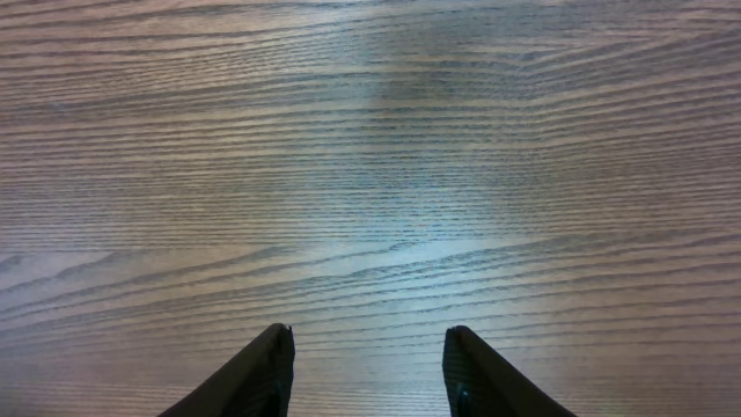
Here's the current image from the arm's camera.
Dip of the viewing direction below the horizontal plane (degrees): 63
